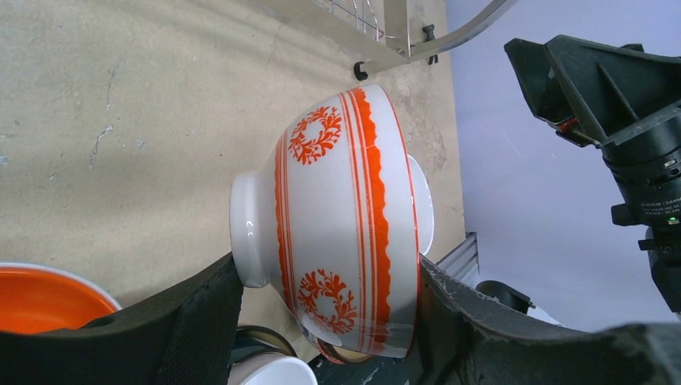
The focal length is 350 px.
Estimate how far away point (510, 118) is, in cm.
68.1
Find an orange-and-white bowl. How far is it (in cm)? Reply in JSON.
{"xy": [327, 232], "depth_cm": 10.1}
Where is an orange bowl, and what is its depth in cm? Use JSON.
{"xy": [50, 300], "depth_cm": 14.7}
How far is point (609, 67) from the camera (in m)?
0.23
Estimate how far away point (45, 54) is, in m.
0.19
